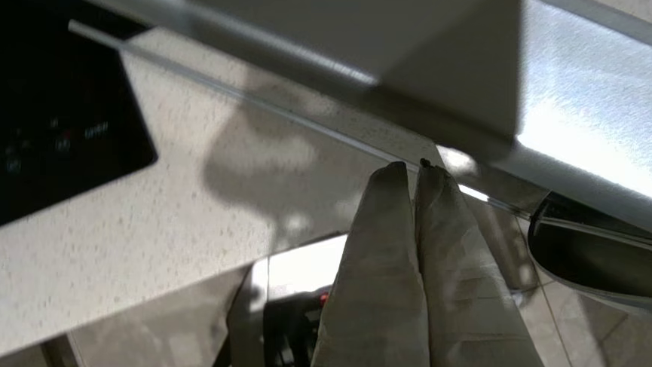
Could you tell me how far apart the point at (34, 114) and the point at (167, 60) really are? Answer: From the point at (34, 114) to the point at (167, 60) it is 0.115 meters.
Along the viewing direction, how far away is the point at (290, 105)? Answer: Relative to the camera, the point at (290, 105) sits at a depth of 0.368 meters.
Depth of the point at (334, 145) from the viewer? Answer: The estimated depth of the point at (334, 145) from the camera is 0.363 meters.
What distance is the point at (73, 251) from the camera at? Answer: The point at (73, 251) sits 0.392 meters from the camera.
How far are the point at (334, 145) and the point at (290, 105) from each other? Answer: The 3D distance between the point at (334, 145) and the point at (290, 105) comes to 0.044 meters.
